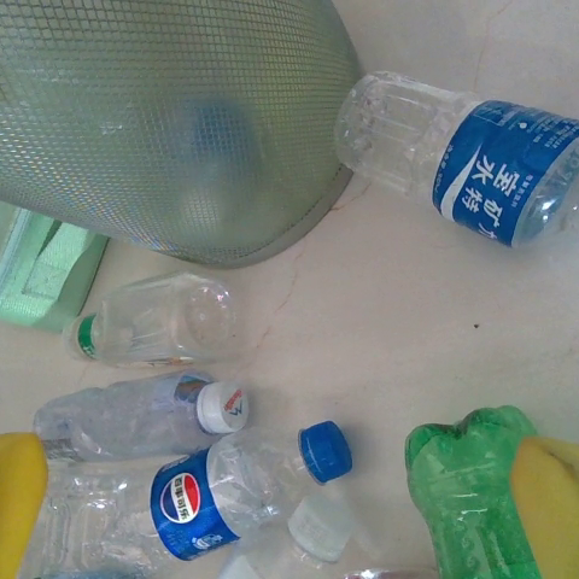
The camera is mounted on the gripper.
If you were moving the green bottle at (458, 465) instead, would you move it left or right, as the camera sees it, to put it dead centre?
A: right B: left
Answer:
B
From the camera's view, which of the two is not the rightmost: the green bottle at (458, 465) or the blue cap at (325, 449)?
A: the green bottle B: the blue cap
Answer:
B
